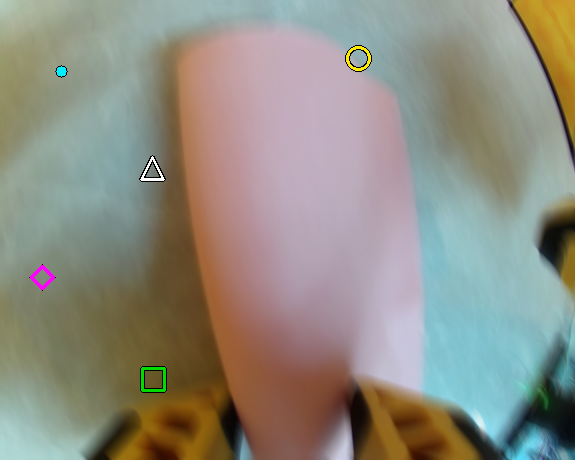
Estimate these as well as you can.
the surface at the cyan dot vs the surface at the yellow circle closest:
surface at the cyan dot
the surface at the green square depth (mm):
81
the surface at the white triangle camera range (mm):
78
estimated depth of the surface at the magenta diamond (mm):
66
